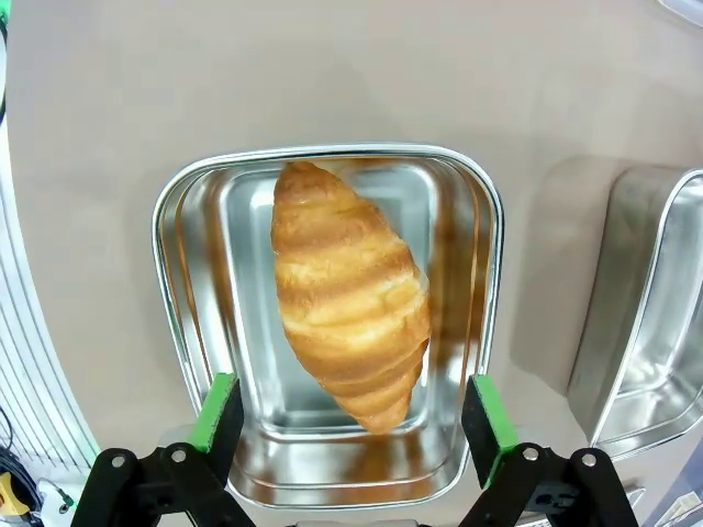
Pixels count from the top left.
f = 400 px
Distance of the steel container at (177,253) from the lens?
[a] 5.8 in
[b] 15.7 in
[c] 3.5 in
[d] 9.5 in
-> a
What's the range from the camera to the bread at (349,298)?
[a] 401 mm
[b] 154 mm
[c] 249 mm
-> b
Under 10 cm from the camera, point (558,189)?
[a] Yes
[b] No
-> b
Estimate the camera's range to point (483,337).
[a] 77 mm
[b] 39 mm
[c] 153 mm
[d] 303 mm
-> c
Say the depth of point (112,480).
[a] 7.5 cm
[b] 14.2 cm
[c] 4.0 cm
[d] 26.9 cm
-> a
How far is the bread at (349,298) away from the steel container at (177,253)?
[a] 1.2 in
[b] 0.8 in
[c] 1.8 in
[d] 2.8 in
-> d
